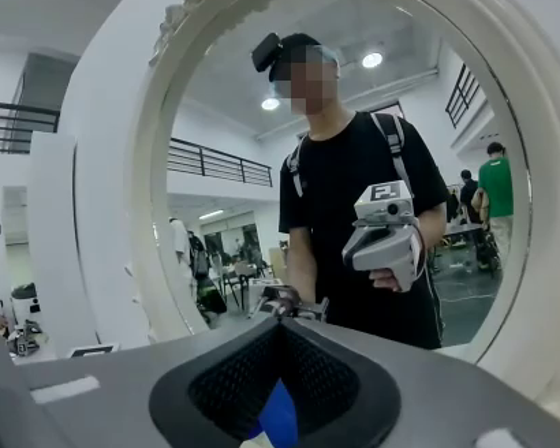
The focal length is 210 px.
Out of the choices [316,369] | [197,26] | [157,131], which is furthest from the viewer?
[157,131]

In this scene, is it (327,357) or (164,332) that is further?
(164,332)

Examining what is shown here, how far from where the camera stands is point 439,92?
3.273 m

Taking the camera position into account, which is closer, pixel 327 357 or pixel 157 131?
pixel 327 357

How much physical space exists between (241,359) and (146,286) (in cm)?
32.5

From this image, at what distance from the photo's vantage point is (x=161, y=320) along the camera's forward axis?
1.007ft

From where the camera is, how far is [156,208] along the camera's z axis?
34.7 cm

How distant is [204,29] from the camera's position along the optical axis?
244 mm

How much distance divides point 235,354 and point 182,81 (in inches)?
15.99

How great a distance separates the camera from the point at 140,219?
329mm

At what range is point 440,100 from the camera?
10.776 feet

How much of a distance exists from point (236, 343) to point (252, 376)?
0.78 inches

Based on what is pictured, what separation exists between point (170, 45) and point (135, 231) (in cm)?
32.4

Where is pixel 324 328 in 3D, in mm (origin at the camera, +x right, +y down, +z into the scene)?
(22, 52, 96)

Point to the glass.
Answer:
[350, 134]

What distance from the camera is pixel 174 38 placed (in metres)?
0.241

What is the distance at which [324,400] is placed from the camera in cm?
7.2

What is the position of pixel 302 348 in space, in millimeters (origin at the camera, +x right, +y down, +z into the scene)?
(10, 57, 87)
